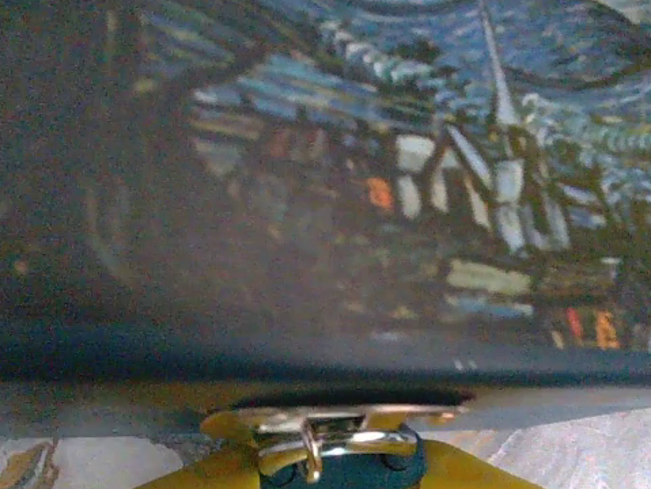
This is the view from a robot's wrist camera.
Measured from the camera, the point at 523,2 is 5.8 cm away.
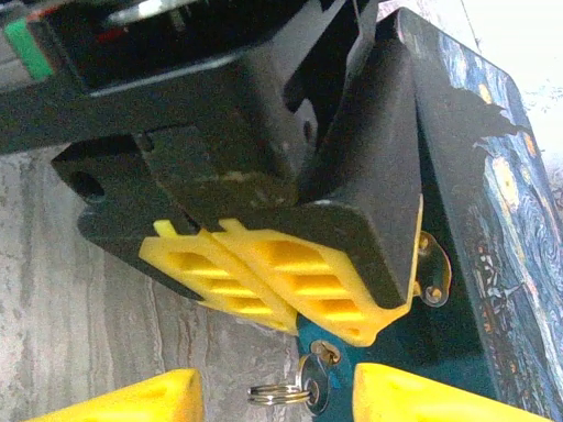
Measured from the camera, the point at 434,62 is 15.1 cm away.
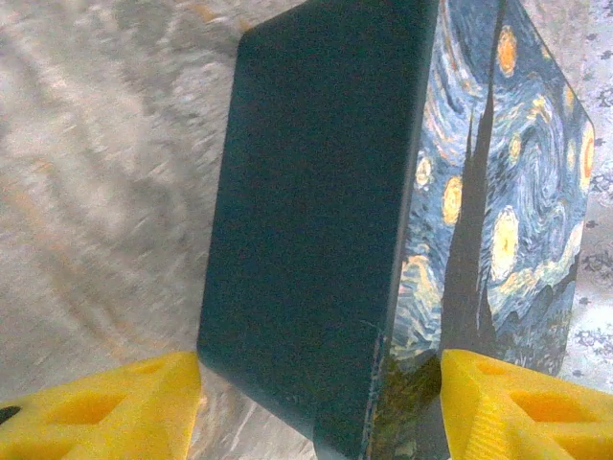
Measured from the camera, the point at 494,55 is 9.7 cm away.
